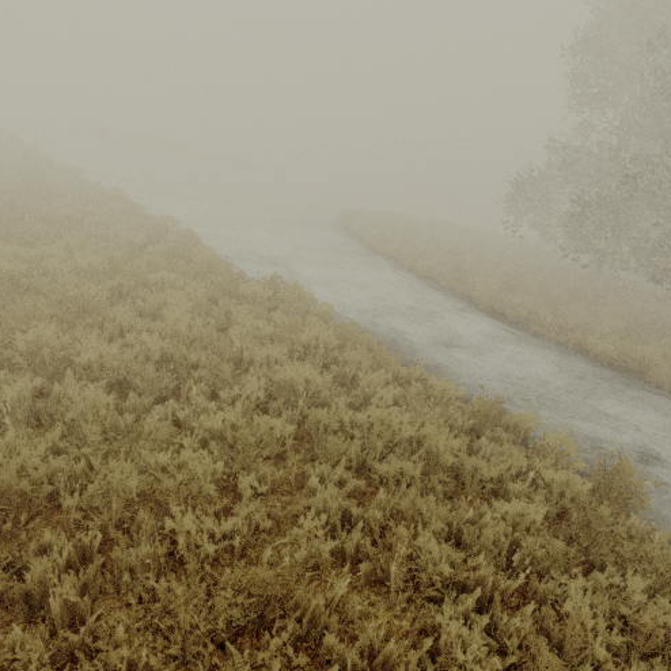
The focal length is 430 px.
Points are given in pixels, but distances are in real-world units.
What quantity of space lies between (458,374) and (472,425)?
2340 mm

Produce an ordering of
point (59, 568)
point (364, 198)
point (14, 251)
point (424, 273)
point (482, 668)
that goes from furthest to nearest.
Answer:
point (364, 198) > point (424, 273) > point (14, 251) > point (59, 568) > point (482, 668)

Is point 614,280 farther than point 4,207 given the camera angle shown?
Yes

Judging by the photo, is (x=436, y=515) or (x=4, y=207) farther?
(x=4, y=207)

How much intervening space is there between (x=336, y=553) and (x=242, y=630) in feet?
3.20

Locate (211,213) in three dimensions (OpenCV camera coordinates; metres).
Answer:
(-5.59, -5.51, 21.04)

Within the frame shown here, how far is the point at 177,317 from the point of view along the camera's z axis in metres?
6.83

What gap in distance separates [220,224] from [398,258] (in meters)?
7.50

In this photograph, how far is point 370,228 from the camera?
21408mm

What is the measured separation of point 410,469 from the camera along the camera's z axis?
437 centimetres

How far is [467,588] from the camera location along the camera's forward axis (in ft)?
11.6

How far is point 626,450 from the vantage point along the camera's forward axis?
22.0 feet

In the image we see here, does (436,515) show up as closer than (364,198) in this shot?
Yes

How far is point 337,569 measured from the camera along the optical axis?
3.70 metres

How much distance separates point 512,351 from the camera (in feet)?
33.8

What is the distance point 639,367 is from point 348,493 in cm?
970

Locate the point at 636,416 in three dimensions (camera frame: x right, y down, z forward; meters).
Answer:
(5.97, 1.60, 8.03)

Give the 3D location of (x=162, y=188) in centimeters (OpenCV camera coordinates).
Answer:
(-965, -825, 2631)

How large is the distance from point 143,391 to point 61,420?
44.9 inches

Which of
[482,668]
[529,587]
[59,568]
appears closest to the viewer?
[482,668]

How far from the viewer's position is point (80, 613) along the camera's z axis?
301 cm
